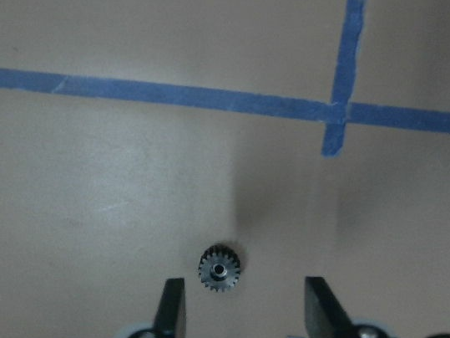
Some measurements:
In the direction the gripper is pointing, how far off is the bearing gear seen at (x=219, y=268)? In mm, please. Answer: 42 mm
